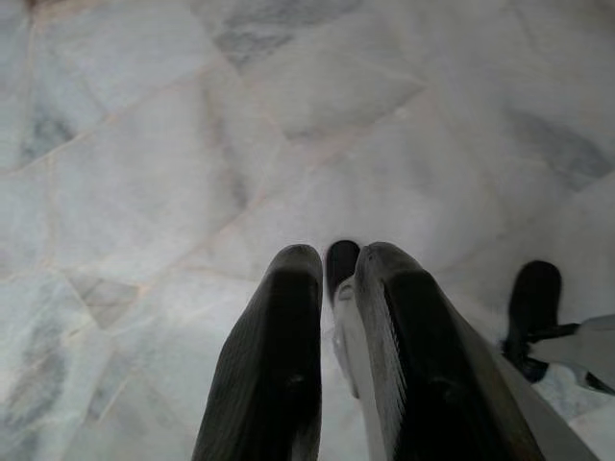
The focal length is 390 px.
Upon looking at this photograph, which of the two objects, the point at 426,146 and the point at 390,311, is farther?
the point at 426,146

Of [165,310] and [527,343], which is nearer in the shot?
[527,343]

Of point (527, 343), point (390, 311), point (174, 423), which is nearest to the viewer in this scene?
point (390, 311)

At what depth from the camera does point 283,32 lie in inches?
26.56

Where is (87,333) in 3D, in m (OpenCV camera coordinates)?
(-0.396, 0.187, 0.686)

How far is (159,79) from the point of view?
2.257 ft

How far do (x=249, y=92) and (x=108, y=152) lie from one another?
0.901ft

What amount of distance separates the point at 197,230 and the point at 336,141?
0.935 feet

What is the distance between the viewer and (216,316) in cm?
67.1

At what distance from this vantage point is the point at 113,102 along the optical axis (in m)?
0.693

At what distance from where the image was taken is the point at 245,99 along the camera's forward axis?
0.676 metres

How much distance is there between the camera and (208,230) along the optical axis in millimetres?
675

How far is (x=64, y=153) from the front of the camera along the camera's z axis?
2.284 ft

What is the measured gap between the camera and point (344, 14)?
2.189 ft

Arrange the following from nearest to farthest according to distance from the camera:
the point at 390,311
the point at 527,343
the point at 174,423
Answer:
1. the point at 390,311
2. the point at 527,343
3. the point at 174,423

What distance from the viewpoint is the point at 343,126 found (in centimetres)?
66.3

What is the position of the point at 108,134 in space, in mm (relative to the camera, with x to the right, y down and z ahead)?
(-363, -168, 692)

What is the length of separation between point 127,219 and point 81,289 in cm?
15.1

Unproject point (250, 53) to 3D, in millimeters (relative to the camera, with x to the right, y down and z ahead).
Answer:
(-106, -307, 678)

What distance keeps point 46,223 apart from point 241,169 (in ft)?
1.211

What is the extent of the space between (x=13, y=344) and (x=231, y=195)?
47.9 cm

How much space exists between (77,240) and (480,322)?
716mm
